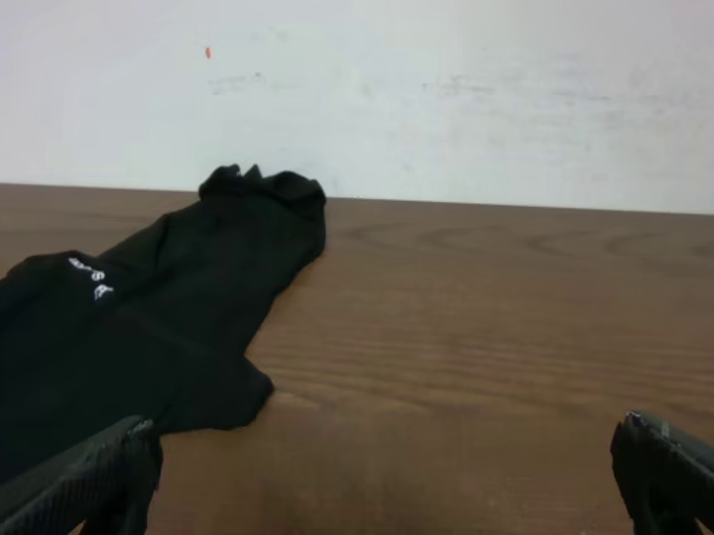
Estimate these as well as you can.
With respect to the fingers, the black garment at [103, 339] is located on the left.
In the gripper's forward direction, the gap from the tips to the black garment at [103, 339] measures 21.5 cm.
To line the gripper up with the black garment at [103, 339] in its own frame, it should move 20.5 cm left and 12.5 cm down.
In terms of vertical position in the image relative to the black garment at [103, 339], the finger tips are further down.
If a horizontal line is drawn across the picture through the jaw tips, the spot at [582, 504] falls below it.
